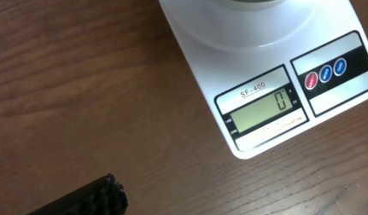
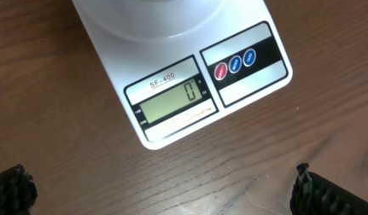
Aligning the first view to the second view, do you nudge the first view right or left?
left
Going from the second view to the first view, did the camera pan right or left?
left
